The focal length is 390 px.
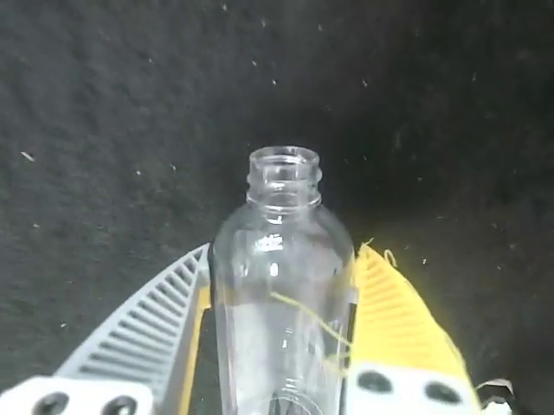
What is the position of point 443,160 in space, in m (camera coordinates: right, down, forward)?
(0.058, -0.014, 0.130)

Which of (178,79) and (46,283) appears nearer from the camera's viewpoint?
(178,79)

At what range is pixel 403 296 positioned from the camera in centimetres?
10.2

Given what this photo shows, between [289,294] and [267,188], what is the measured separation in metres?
0.03

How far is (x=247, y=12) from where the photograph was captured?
106mm

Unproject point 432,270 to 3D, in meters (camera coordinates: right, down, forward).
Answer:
(0.064, 0.027, 0.152)

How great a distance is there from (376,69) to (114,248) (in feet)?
0.34

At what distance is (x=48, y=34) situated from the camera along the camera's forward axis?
0.10m

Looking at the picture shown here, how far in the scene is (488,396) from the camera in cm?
18.9

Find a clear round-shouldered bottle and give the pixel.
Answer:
(281,293)

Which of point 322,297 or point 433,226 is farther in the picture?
point 433,226

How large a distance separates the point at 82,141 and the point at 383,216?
0.335 feet

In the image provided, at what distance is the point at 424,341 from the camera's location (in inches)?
3.41

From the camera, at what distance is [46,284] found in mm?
146

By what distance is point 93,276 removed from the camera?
145 mm

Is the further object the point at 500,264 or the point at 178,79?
the point at 500,264

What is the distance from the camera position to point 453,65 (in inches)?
4.56

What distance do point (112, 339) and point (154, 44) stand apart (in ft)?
0.25
